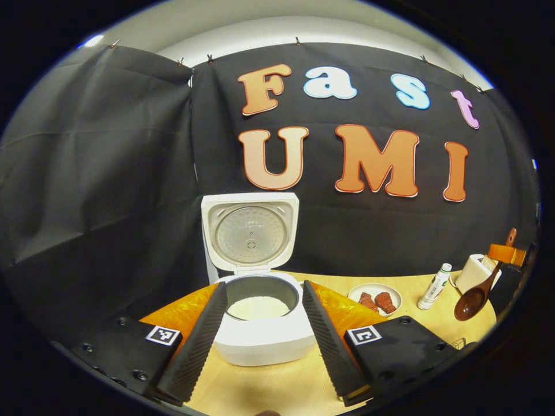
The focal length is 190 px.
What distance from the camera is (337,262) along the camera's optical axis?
0.79 meters

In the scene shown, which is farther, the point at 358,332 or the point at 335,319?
the point at 335,319

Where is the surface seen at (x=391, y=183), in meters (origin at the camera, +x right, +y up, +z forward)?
(0.465, 0.114, 0.645)

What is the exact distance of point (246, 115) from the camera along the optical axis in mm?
814

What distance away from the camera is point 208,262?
1058mm

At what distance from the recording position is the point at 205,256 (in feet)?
3.41

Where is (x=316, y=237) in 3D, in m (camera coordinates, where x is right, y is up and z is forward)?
(0.177, -0.148, 0.809)

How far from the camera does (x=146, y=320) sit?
67 millimetres

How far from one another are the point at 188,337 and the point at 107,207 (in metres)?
0.68

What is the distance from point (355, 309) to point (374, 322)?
0.02m

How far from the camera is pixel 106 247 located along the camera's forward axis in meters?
0.43

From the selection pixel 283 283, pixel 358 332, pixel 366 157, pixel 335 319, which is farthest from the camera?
pixel 366 157

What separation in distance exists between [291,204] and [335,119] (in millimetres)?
514

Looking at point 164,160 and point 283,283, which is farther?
point 164,160

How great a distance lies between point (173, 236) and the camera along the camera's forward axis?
799 millimetres

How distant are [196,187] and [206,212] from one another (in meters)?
0.65

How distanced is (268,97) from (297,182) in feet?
1.63

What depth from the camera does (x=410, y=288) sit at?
1.745ft

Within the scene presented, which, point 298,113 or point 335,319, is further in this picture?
point 298,113

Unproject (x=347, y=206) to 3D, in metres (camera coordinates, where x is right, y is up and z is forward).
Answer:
(0.294, 0.008, 0.733)

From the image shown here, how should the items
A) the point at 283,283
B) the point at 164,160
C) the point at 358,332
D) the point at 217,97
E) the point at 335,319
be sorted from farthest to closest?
the point at 217,97, the point at 164,160, the point at 283,283, the point at 335,319, the point at 358,332

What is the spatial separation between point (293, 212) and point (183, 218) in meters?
0.68

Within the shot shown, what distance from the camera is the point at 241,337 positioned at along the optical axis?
0.805 ft
